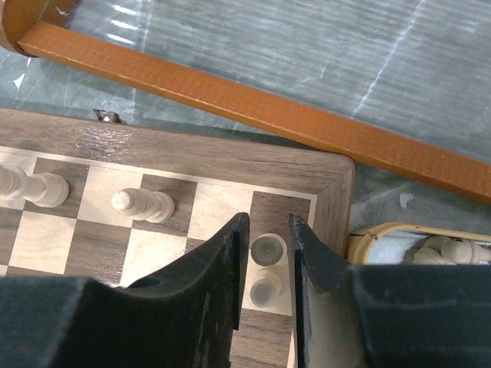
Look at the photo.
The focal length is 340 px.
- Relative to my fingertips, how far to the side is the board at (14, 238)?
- 13.8 centimeters to the left
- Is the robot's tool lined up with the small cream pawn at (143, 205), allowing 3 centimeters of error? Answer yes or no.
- No
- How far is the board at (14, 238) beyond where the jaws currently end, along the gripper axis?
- Roughly 0.9 centimeters
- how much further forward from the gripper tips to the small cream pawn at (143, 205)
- Roughly 0.5 centimeters
